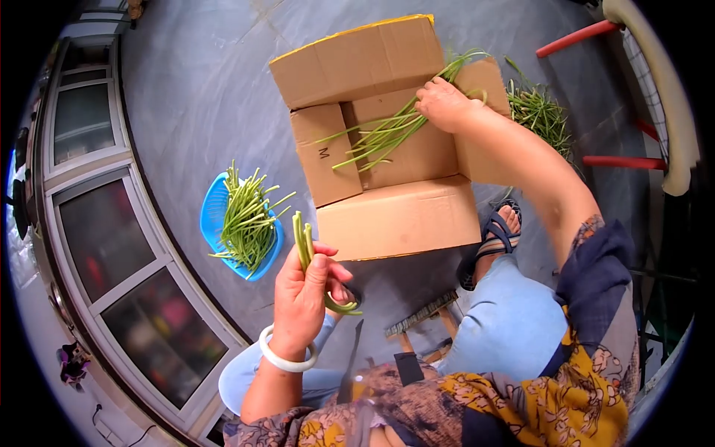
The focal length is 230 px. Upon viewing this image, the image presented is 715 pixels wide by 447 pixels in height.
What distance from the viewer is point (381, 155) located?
0.515m

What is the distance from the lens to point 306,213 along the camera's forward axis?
62.9 cm

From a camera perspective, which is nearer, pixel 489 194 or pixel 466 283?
pixel 489 194

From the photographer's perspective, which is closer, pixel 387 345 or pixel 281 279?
pixel 281 279

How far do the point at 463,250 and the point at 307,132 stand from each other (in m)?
0.480

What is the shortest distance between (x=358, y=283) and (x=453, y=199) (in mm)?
380

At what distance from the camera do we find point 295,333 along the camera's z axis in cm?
21.4

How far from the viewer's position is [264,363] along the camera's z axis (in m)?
0.220

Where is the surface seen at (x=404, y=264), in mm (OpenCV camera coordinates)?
(135, 128, 609)

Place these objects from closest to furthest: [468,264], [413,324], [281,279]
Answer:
[281,279] → [468,264] → [413,324]

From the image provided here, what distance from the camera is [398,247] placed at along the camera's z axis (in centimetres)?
43.7

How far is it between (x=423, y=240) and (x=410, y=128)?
25.2cm

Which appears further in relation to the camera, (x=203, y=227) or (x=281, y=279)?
(x=203, y=227)

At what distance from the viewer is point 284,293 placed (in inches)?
8.82

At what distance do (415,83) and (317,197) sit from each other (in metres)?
0.320

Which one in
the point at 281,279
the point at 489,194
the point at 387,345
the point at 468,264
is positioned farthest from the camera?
the point at 387,345

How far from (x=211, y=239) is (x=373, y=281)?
20.94 inches

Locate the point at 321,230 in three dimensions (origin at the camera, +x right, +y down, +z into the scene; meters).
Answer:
(-0.073, 0.027, 0.497)

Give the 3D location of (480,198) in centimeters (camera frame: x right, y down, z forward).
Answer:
(30.4, -4.8, 49.9)

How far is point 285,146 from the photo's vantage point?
57.4cm

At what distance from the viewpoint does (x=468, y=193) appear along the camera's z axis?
16.22 inches

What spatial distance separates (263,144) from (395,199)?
40.2 cm

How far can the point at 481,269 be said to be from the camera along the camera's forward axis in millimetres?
452
